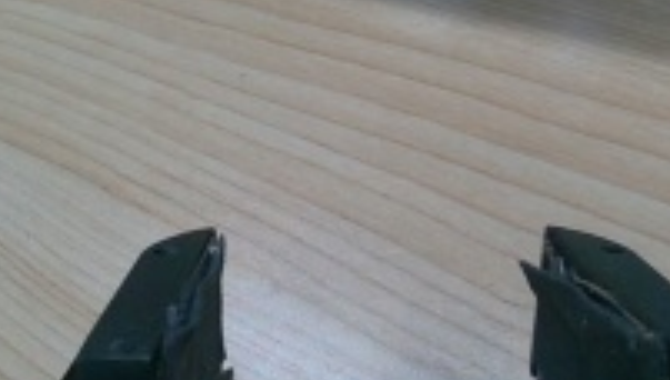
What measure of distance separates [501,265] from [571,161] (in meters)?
0.030

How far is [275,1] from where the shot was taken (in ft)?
0.727

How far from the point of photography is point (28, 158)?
0.200 m

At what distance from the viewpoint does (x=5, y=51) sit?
239 millimetres

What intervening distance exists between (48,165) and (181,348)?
0.138 m

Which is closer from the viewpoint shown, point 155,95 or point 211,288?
point 211,288

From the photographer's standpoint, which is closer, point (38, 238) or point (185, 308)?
point (185, 308)

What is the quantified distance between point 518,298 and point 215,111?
0.097 m

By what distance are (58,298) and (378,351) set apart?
7.7cm

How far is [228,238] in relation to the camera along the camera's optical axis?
16.4 cm

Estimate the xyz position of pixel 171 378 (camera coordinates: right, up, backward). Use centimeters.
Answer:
(-1.6, -1.9, -7.1)

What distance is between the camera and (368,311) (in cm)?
14.3

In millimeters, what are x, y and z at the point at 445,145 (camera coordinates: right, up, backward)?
(25, 10, -168)

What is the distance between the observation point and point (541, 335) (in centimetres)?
9.8

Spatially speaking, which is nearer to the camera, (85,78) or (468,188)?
(468,188)

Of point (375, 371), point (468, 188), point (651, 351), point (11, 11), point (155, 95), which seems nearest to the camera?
point (651, 351)

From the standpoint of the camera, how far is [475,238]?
14.9 cm

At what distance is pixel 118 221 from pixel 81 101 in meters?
0.054

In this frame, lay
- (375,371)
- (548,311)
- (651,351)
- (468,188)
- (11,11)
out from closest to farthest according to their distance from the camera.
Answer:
(651,351) < (548,311) < (375,371) < (468,188) < (11,11)

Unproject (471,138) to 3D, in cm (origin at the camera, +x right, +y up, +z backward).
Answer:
(3.1, 1.2, -16.7)

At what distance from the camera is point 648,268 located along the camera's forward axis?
8.6 cm

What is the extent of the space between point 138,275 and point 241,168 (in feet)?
0.310

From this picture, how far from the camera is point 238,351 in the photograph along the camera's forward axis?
5.65 inches
